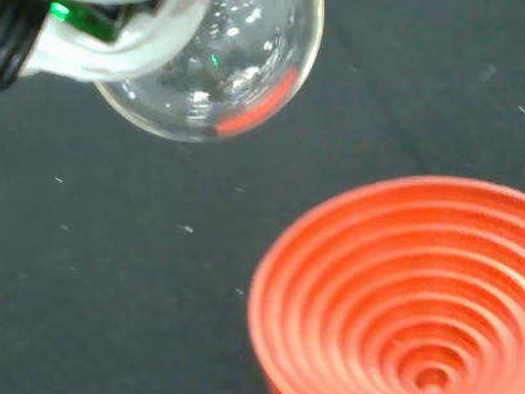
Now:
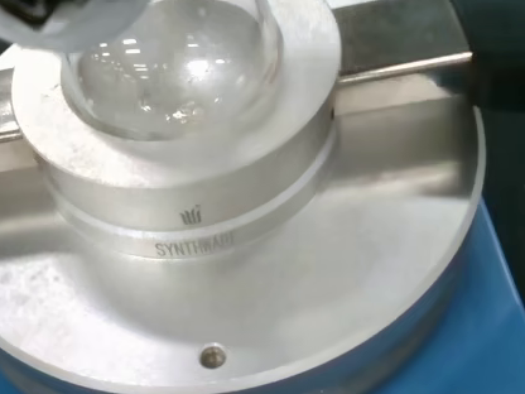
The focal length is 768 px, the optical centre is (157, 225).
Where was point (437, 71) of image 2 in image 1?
out of view
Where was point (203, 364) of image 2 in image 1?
out of view
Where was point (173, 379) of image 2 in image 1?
out of view
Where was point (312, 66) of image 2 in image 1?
out of view
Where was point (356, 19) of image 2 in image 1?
out of view
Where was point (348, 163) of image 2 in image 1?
out of view
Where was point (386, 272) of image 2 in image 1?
out of view
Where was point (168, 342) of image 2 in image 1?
out of view
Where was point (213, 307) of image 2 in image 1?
out of view
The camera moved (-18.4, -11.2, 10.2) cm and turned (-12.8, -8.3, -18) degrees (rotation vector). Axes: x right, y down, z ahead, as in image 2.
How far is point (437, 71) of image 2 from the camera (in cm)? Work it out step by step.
Match in image 1: out of view, so can't triangulate
Depth by eye ≈ 17.5 cm
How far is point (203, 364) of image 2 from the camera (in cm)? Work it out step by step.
Match in image 1: out of view, so can't triangulate
Depth by eye ≈ 16.5 cm
